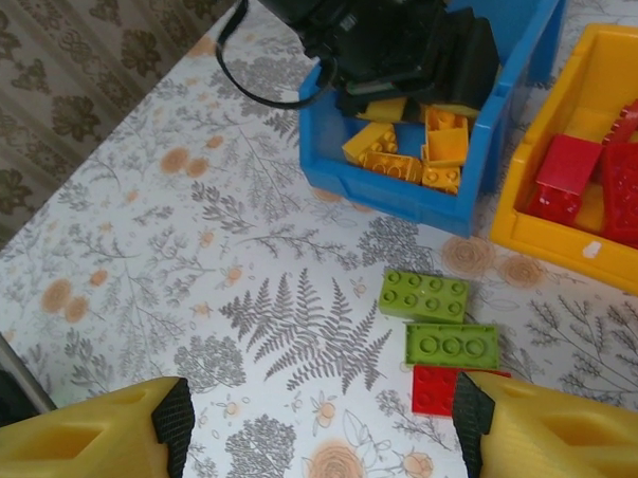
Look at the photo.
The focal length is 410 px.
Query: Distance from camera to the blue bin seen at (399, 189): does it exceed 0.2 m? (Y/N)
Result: Y
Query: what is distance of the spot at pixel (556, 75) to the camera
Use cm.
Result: The spot at pixel (556, 75) has a depth from the camera of 39.3 cm.
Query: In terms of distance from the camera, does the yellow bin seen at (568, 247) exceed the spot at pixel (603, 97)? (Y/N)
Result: N
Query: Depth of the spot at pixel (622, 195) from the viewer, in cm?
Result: From the lens, the spot at pixel (622, 195) is about 27.4 cm away.
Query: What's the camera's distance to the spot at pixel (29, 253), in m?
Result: The spot at pixel (29, 253) appears at a camera distance of 0.505 m.
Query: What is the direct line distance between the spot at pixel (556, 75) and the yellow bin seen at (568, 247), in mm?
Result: Between the spot at pixel (556, 75) and the yellow bin seen at (568, 247), the distance is 207 mm.
